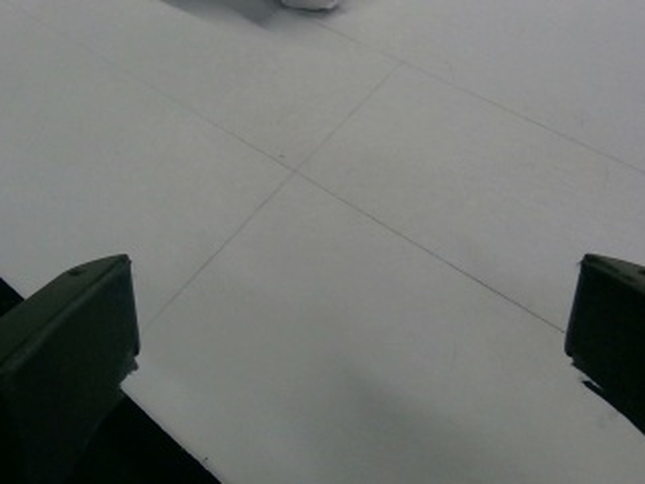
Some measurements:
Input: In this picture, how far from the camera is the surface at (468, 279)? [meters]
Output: 0.172 meters
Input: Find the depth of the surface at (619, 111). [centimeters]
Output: 21.8 centimeters
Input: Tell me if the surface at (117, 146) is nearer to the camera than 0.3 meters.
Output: yes
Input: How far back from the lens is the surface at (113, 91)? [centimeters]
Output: 21.8 centimeters
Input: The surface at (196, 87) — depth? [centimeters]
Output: 22.1 centimeters
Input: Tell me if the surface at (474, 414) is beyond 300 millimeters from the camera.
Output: no
